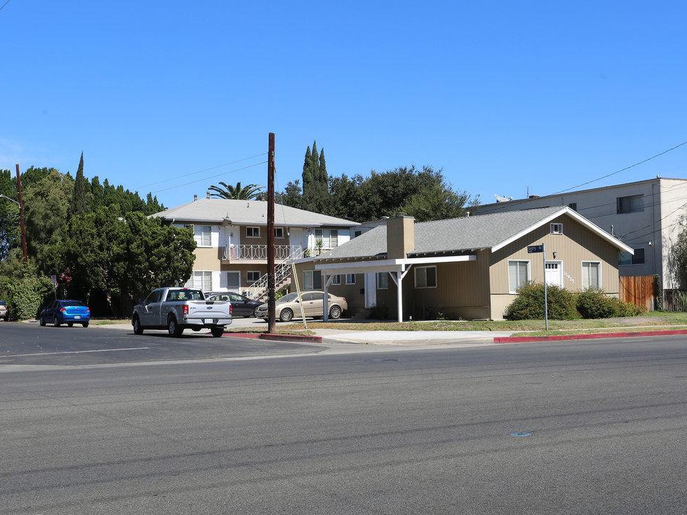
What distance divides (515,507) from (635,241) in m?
41.8

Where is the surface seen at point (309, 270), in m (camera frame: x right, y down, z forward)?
(-2.05, 0.76, 44.97)

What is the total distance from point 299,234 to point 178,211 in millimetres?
8933

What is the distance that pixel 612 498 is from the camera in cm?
584

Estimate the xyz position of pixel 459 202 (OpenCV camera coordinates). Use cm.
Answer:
(1041, -496, 6660)

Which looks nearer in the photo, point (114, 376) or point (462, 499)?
point (462, 499)

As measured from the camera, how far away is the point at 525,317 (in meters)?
32.7

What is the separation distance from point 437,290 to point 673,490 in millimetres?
29930

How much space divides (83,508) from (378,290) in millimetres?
33304

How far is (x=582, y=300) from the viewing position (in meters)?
34.6

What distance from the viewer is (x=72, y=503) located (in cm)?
586

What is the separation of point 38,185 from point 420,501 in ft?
251

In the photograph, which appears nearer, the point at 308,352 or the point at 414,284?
the point at 308,352

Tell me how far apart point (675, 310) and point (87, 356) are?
109ft

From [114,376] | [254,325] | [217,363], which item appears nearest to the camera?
[114,376]

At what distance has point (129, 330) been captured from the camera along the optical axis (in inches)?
1372

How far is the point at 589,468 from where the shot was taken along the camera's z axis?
266 inches

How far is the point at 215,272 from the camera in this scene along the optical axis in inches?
2000

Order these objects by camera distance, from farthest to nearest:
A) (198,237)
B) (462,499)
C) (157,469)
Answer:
(198,237) > (157,469) > (462,499)

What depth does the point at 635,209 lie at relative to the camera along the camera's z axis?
44.3 m

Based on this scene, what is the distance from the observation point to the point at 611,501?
18.9ft

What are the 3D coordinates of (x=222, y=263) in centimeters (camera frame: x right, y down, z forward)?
(-826, 42, 5102)

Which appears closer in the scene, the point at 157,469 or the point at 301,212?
the point at 157,469
